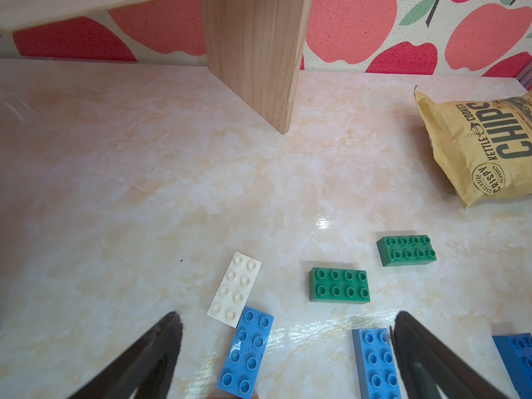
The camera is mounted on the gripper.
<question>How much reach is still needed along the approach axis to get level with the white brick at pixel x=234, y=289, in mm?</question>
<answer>Looks like 102 mm.</answer>
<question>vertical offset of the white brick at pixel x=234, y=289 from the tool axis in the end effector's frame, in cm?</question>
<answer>The gripper should go 9.7 cm down.</answer>
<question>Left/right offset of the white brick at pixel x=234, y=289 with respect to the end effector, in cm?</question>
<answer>Roughly 5.6 cm left.</answer>
